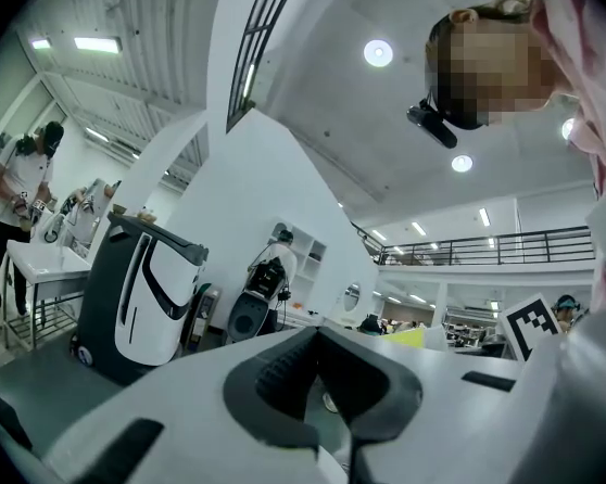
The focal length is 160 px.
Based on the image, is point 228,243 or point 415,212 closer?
point 228,243

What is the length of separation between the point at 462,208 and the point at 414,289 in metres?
3.540

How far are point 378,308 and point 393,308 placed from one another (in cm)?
78.2

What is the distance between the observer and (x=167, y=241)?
2.705ft

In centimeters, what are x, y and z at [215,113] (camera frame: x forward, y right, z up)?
(157.8, -107.3, 155.2)

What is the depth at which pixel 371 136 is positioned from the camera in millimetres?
4369

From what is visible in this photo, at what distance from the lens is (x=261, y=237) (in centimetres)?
236.6

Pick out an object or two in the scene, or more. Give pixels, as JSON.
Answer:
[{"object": "yellow cup", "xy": [408, 340]}]

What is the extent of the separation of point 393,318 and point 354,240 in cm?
590.9

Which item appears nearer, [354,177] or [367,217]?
[354,177]

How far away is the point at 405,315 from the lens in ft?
20.674

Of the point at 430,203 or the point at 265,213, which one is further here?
the point at 430,203

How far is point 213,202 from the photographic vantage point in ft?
7.018

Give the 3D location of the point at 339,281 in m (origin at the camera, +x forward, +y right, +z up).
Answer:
(2.887, 0.660, -0.725)

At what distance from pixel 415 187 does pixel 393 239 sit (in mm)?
3162

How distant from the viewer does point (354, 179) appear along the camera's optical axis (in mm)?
6242

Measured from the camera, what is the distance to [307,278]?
245.5 centimetres

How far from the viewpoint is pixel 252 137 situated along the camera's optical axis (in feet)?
8.128
